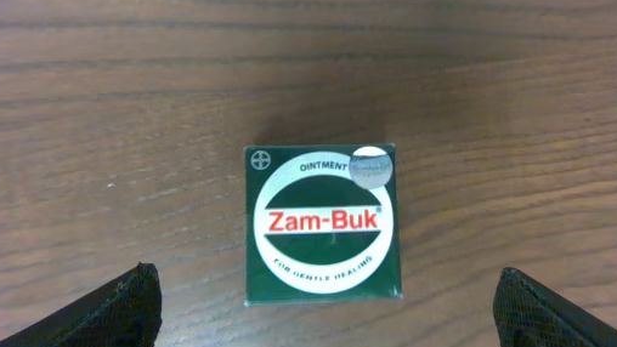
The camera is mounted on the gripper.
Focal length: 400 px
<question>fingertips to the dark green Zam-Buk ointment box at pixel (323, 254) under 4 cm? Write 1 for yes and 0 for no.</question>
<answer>0</answer>
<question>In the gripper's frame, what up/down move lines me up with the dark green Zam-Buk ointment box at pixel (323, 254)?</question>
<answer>down: 2.8 cm</answer>
